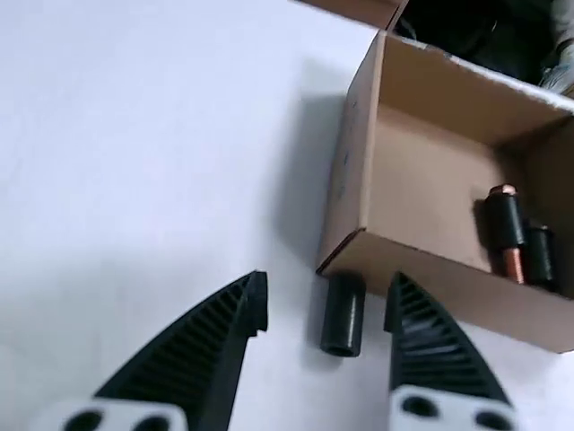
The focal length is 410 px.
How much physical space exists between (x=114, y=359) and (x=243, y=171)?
0.351 ft

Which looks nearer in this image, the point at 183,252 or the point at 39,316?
the point at 39,316

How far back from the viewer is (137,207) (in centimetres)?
18.8

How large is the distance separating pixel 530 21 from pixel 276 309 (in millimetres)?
1244

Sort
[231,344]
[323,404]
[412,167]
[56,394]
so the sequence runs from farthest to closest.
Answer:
[412,167] → [323,404] → [56,394] → [231,344]

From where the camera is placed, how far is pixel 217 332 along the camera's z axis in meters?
0.100

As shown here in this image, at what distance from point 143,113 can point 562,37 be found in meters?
1.258

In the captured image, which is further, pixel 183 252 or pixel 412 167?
pixel 412 167

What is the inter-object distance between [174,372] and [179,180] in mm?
128

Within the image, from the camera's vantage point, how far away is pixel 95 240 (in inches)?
6.91

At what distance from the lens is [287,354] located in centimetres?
18.1

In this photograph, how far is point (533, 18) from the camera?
108.0cm

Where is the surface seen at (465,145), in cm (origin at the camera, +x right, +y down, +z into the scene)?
(12.9, -4.6, 28.4)

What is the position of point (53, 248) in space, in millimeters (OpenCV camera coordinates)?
(-93, 15, 168)

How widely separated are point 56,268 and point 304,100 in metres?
0.167

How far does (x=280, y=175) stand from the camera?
8.77 inches

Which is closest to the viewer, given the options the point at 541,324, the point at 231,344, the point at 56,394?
the point at 231,344

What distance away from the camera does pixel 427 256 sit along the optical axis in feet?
0.571

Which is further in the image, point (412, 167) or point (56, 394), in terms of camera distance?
point (412, 167)

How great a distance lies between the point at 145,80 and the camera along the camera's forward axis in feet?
0.732

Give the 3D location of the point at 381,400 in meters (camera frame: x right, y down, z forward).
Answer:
(0.046, 0.086, 0.186)

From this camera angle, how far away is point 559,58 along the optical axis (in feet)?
3.646

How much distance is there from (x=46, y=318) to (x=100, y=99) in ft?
0.364
